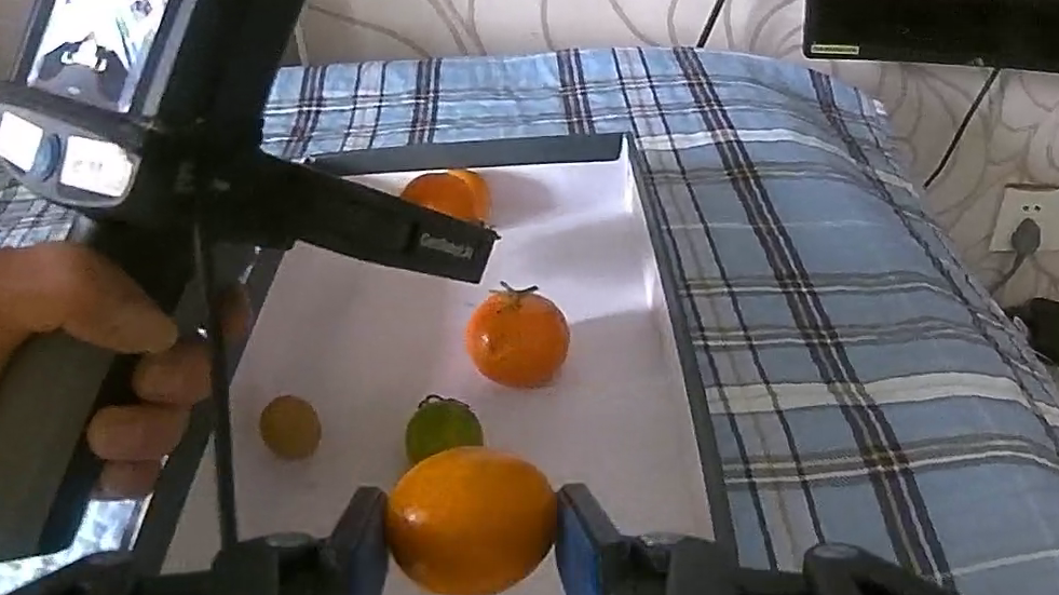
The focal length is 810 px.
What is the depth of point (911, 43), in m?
0.58
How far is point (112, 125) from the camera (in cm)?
16.6
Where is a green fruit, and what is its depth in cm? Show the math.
Pixel: (444, 422)
Opposite edges: (405, 435), (475, 414)
Size in pixels = √((475 - 405)² + (435 - 414)²) = 73 px
Real size ≈ 2.5 cm
Depth = focal length · real size / size in pixels = 810 · 2.5 / 73 = 27.7 cm
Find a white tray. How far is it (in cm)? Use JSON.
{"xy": [360, 340], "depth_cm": 34.9}
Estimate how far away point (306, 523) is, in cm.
27.1
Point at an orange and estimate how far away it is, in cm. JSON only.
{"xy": [467, 515], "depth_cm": 12.5}
